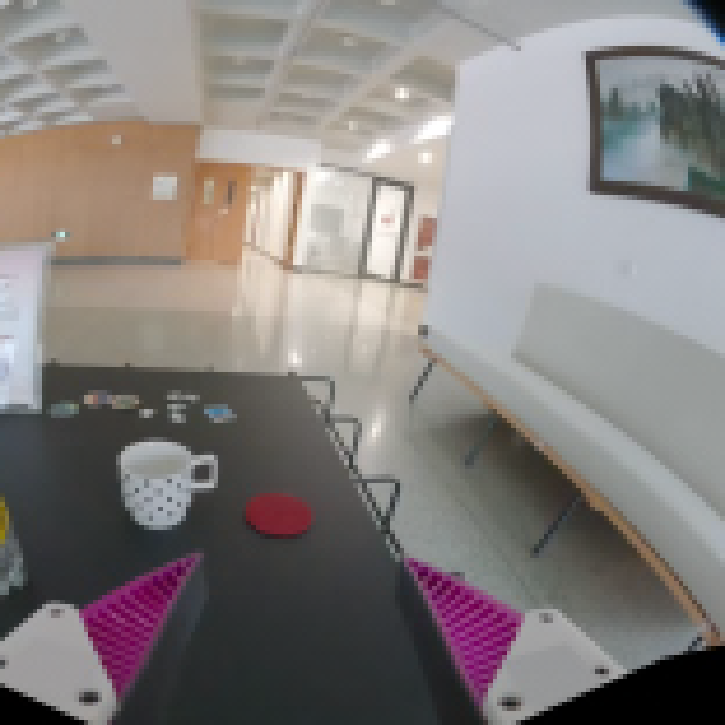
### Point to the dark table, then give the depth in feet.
x=248, y=611, 1.1 feet

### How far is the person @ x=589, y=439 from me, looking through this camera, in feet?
not found

